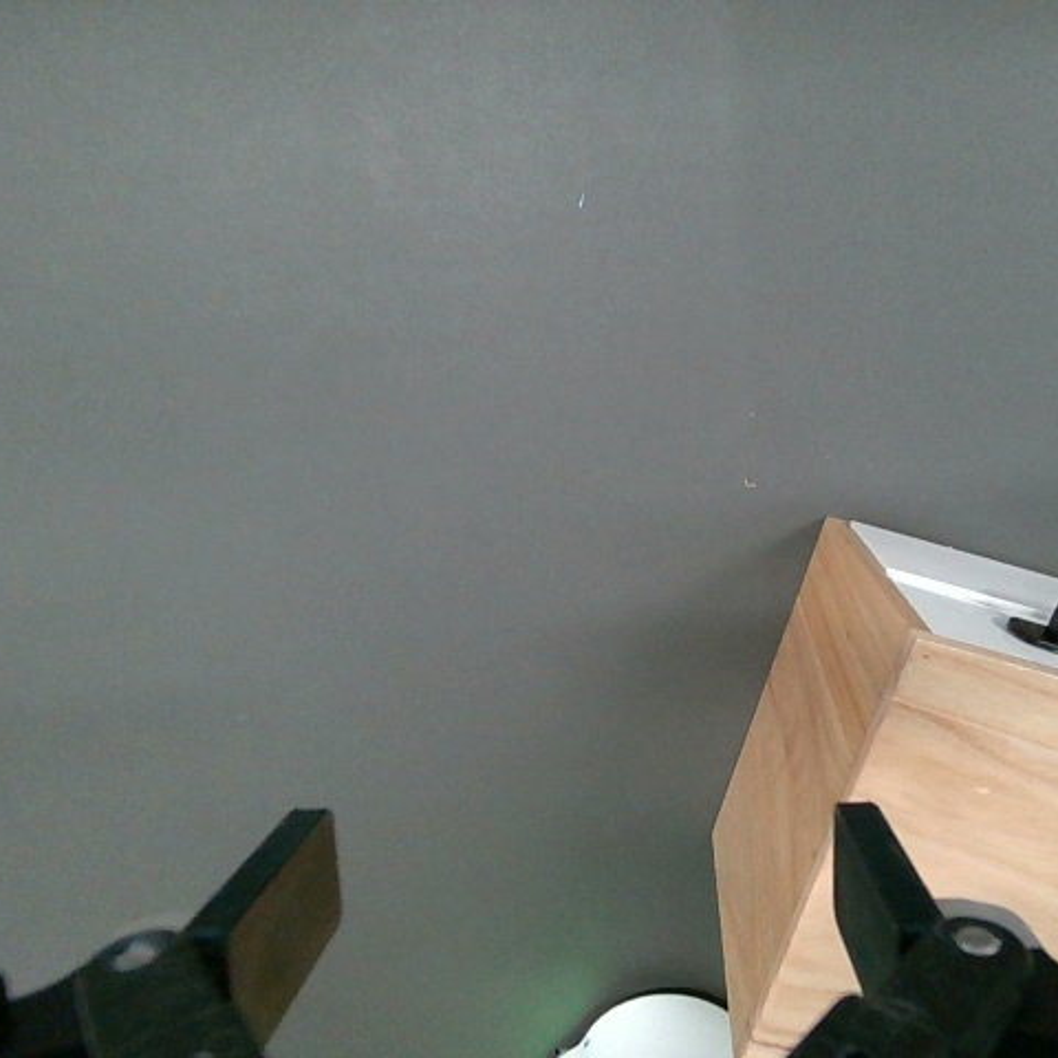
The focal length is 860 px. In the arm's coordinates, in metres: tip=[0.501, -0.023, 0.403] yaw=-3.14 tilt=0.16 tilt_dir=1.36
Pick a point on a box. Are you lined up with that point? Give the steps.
Box: pixel (1034, 818)
Going straight down, the gripper lands at: (647, 478)
Gap right in the picture: about 0.182 m
Gap up in the picture: about -0.123 m
Picture right, in the arm's axes = (cos(yaw), sin(yaw)) = (cos(-3.14), sin(-3.14)) = (-1.000, -0.002)
Picture up, in the arm's axes = (-sin(yaw), cos(yaw)) = (0.002, -1.000)
Move = gap right * picture right + gap up * picture up = 0.182 * (-1.000, -0.002) + (-0.123) * (0.002, -1.000) = (-0.182, 0.123) m
Goal = tip + move = (0.501, -0.023) + (-0.182, 0.123) = (0.319, 0.100) m
Length of the move = sqrt((-0.182)^2 + 0.123^2) = 0.220 m
Lined up (within 0.02 m)? 0.220 >= 0.02, so no
